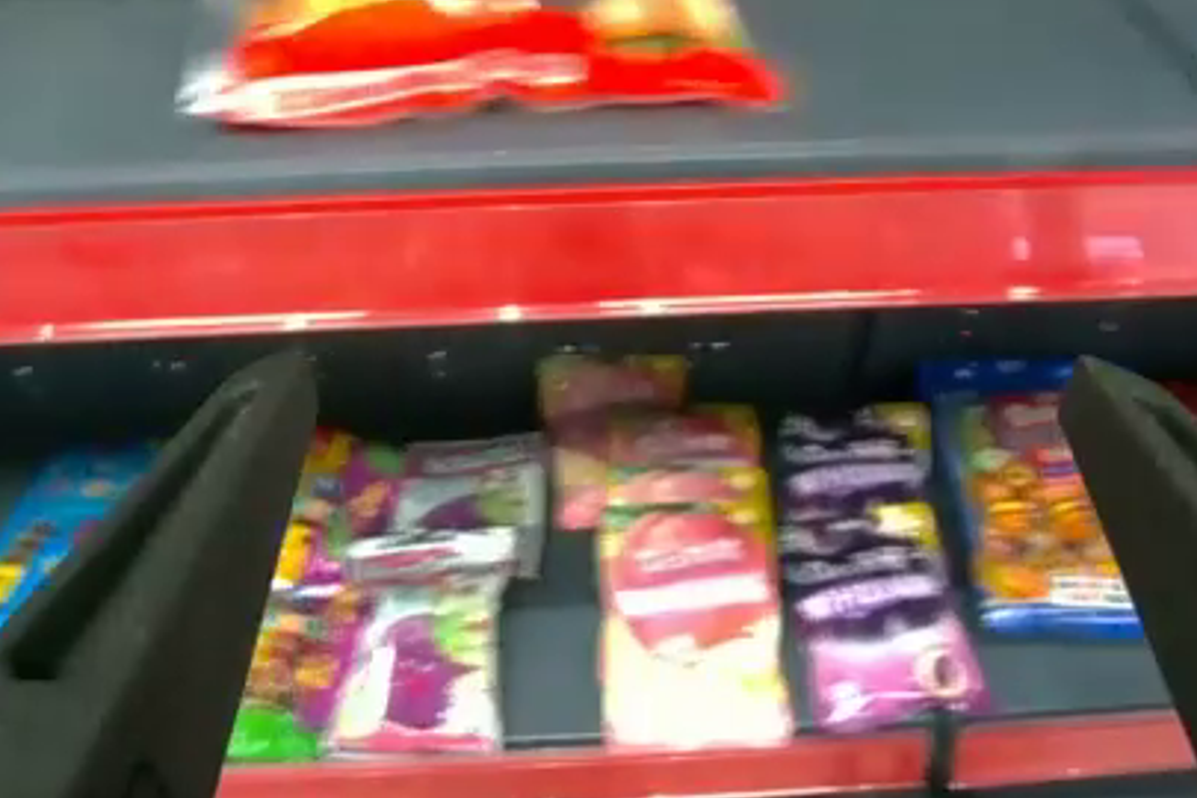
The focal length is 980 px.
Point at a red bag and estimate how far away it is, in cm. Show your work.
Location: (477, 16)
Edges: (243, 5), (734, 5)
Size in the image = 734 - 243 = 491 px
True size ≈ 15.6 cm
Depth = focal length * true size / size in the image = 980 * 15.6 / 491 = 31.1 cm
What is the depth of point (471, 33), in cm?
29.9
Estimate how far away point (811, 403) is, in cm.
75.3
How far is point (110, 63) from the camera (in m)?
0.34
